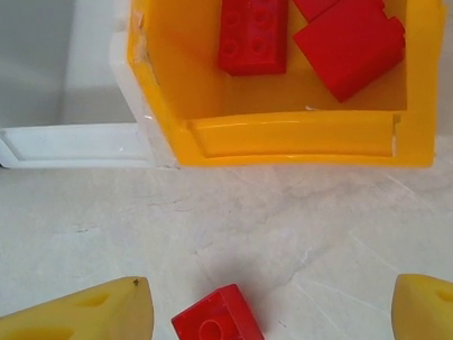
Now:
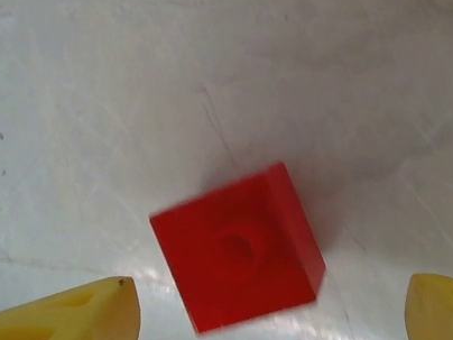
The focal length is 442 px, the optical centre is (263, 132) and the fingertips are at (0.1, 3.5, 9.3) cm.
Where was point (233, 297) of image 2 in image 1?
out of view
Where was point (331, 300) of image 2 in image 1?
out of view
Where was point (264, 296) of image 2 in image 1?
out of view
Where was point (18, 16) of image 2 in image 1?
[101, 226]
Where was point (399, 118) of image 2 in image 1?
[288, 253]
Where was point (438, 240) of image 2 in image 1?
[319, 314]
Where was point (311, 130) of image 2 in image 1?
[249, 266]
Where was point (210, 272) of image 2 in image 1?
out of view
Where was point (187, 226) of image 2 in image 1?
[188, 320]
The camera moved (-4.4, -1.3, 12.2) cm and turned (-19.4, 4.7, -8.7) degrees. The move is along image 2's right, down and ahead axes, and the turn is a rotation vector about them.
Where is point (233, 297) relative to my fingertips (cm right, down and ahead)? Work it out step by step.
In image 1: out of view, so can't triangulate
Estimated depth ~ 10.3 cm
Right of the camera = (x - centre x) * depth / focal length = (233 - 263) * 10.3 / 442 = -0.7 cm
Down from the camera = (y - centre y) * depth / focal length = (297 - 132) * 10.3 / 442 = 3.8 cm
Offset = (right, down, depth) - fingertips = (-0.7, 3.8, 10.3) - (0.1, 3.5, 9.3) = (-0.8, 0.3, 1.0) cm
Between the fingers? maybe
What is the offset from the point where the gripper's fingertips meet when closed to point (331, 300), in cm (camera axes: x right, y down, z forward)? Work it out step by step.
In image 1: out of view, so can't triangulate
Estimated depth ~ 12.1 cm
Right of the camera = (x - centre x) * depth / focal length = (331 - 263) * 12.1 / 442 = 1.9 cm
Down from the camera = (y - centre y) * depth / focal length = (300 - 132) * 12.1 / 442 = 4.6 cm
Offset = (right, down, depth) - fingertips = (1.9, 4.6, 12.1) - (0.1, 3.5, 9.3) = (1.8, 1.1, 2.8) cm
Between the fingers? no
